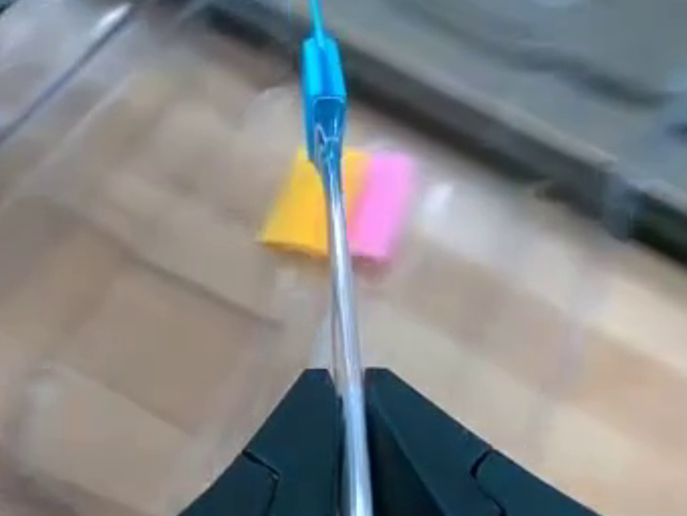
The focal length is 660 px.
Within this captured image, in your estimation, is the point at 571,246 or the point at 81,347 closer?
the point at 81,347

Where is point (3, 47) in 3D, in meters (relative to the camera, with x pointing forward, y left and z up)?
(0.314, 0.168, 0.104)

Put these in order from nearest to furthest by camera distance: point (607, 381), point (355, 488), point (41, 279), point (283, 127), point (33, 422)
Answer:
point (355, 488)
point (33, 422)
point (41, 279)
point (607, 381)
point (283, 127)

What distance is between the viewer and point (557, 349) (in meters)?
0.301

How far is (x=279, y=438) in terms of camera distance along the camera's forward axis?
7.8 cm

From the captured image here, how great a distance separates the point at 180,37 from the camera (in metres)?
0.339

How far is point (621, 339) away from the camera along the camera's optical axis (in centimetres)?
31.1

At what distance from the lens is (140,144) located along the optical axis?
1.003 feet

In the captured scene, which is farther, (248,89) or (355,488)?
(248,89)

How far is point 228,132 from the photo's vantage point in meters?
0.319

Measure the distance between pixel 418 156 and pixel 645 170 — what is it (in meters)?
0.116

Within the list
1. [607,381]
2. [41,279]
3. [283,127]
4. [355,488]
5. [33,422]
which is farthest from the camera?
[283,127]

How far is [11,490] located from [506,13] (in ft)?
1.139

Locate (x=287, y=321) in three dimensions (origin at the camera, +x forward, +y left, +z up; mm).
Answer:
(279, 25, -27)

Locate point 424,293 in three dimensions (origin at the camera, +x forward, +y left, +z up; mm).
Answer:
(300, -36, -16)

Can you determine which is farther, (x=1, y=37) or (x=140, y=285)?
(x=1, y=37)

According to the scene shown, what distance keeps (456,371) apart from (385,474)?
20.8 cm

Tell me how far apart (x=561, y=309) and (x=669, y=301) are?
0.190 feet

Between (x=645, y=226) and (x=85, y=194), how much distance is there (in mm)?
269

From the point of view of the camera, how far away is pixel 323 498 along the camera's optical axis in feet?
0.210

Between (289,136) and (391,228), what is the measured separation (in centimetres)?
7.3

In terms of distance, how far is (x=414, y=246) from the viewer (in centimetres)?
30.9

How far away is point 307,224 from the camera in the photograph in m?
0.291
